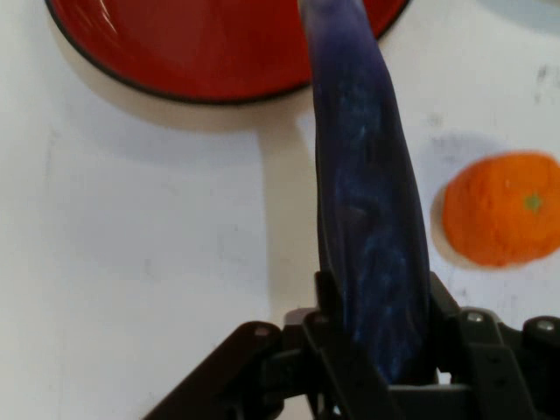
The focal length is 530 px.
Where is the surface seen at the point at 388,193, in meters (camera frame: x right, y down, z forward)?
(0.033, -0.005, 0.162)

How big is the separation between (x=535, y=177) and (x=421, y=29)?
0.423ft

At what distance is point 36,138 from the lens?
34.4cm

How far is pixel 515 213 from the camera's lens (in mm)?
256

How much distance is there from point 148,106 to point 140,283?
11.4 centimetres

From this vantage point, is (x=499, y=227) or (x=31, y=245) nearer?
(x=499, y=227)

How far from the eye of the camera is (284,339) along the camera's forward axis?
138 mm

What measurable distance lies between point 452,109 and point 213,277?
6.95 inches

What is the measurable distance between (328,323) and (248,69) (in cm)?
24.2

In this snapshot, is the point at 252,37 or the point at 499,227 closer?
the point at 499,227

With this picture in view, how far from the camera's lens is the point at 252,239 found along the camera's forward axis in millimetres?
316

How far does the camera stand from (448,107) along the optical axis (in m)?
0.324

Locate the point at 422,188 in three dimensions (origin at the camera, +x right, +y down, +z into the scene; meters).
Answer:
(0.084, -0.012, 0.314)

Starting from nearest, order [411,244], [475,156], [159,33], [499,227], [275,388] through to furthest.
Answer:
[275,388] → [411,244] → [499,227] → [475,156] → [159,33]

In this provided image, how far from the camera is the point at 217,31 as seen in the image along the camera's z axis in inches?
13.66

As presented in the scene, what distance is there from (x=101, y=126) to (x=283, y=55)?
0.125m

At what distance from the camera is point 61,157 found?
1.113 ft

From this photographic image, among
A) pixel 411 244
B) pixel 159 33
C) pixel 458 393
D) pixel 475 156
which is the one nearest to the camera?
pixel 458 393

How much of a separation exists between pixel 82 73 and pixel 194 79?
7.6cm

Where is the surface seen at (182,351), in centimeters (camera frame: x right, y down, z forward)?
(-5.7, 8.2, 30.6)

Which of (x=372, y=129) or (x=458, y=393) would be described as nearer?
(x=458, y=393)

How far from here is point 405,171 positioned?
165 millimetres

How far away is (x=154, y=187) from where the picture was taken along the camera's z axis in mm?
329
